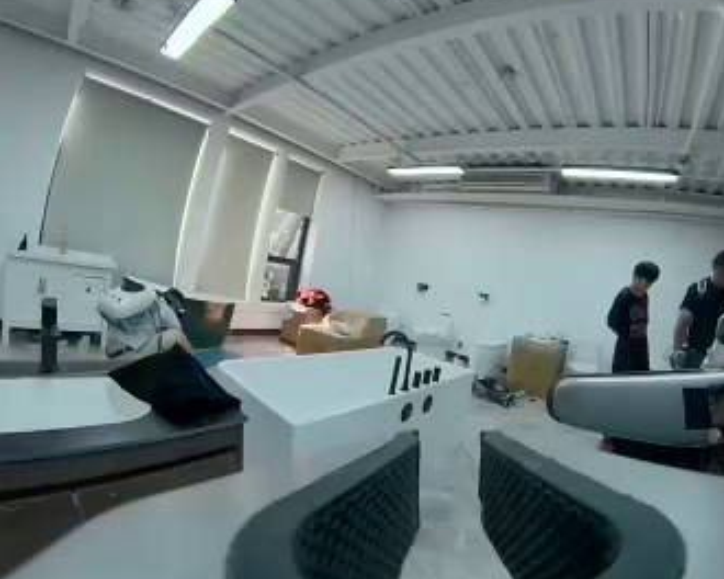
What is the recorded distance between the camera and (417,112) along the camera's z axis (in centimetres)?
334.7

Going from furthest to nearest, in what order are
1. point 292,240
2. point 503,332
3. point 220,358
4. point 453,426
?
point 292,240 → point 503,332 → point 220,358 → point 453,426

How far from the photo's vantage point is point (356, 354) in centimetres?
243.1

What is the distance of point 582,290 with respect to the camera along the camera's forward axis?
383.9 centimetres

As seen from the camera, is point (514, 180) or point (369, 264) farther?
point (369, 264)

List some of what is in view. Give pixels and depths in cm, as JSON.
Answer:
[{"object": "bag", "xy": [176, 389], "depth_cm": 76.8}]

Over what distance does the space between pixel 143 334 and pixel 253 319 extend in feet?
8.569

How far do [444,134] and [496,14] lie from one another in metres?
2.262

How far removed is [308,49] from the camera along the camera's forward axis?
8.491 feet

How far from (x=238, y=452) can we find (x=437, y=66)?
9.737 feet

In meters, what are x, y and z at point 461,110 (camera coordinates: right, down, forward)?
(0.973, -1.887, 3.061)

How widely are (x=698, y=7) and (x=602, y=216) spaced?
3.421 m

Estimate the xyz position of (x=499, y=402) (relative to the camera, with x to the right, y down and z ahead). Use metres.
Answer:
(1.443, 1.262, 3.279)

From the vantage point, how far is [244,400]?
147.0cm

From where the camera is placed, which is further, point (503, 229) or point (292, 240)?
point (292, 240)

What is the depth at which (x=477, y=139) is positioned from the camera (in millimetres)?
3389

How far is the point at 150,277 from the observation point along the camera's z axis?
151.19 inches

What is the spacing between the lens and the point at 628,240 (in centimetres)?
343.7
